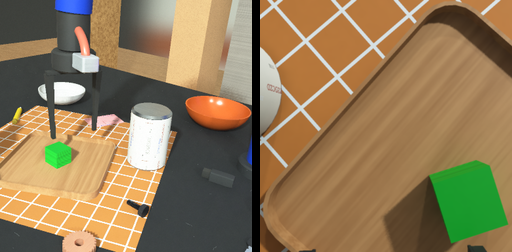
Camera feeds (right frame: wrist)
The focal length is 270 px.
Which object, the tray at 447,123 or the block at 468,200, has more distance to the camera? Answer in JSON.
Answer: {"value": "tray"}
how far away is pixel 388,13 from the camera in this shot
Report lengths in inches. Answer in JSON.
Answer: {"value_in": 7.3}
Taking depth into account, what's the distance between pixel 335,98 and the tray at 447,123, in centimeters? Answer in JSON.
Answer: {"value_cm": 7.6}
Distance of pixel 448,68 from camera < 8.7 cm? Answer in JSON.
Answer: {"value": false}
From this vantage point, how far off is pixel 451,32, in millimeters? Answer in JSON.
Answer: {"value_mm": 177}
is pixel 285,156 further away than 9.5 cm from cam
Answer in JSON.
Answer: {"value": true}
